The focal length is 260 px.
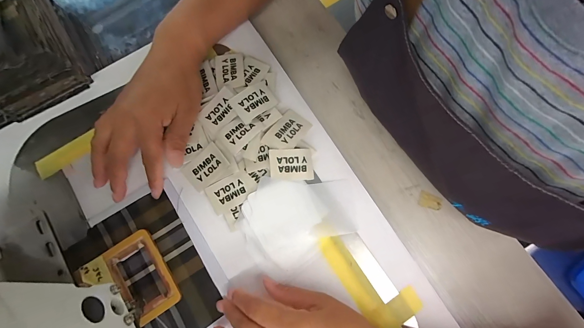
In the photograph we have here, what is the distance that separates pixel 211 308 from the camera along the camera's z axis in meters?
0.271

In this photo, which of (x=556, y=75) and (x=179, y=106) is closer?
(x=556, y=75)

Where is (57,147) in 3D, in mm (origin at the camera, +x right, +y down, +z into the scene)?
(-282, -20, 316)

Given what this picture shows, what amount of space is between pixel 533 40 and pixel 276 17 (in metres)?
0.291

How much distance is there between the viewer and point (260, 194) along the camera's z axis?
282 millimetres

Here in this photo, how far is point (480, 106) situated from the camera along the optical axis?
200 mm

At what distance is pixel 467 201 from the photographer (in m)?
0.240

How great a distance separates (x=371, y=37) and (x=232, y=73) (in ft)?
0.524

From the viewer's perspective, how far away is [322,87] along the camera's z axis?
336mm

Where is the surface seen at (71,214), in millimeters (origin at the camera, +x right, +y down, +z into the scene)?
(-251, 57, 299)

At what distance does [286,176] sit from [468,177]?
170mm

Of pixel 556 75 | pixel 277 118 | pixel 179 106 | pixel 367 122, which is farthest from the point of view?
pixel 367 122

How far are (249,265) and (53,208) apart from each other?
23.5cm

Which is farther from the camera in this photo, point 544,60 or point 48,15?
point 48,15

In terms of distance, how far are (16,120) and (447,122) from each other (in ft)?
1.553

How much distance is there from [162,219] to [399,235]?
0.263 m

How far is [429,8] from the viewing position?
19.9 cm

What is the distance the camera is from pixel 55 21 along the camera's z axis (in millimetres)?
321

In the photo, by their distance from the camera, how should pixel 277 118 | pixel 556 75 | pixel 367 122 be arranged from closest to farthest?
pixel 556 75, pixel 277 118, pixel 367 122

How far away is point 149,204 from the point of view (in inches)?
11.51

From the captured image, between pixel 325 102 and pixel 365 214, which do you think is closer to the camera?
pixel 365 214

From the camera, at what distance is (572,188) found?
17.8 centimetres

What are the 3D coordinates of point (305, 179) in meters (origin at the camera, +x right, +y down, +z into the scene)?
(0.015, 0.017, 0.287)
